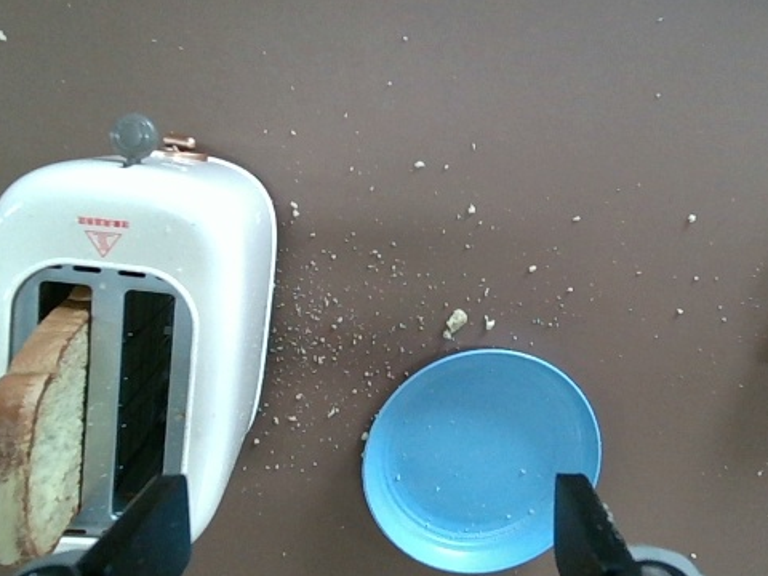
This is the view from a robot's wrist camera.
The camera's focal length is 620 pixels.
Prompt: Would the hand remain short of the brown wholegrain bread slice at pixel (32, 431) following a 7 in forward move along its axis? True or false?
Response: false

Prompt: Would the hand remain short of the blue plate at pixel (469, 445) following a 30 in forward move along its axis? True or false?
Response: false

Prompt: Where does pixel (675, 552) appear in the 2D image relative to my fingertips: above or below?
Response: In the 2D image, pixel (675, 552) is below the fingertips.

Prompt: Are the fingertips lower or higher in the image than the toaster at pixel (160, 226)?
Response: In the image, the fingertips appear lower than the toaster at pixel (160, 226).

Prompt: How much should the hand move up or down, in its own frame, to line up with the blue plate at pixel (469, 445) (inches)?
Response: For the arm to point straight at the blue plate at pixel (469, 445), its up/down shift in the tool frame is 5.1 in down.

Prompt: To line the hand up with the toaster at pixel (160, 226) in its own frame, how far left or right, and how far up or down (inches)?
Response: The sideways and vertical offset from the gripper's axis to the toaster at pixel (160, 226) is 4.5 in to the left and 2.5 in up.

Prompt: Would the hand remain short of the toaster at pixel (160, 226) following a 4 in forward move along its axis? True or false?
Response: true

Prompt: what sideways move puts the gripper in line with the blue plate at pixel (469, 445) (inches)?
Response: Roughly 2.2 in to the right.

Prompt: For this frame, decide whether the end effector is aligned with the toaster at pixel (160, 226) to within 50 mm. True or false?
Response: false

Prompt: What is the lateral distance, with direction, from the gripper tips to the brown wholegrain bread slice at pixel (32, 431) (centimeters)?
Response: For the brown wholegrain bread slice at pixel (32, 431): 14.8 cm to the left.

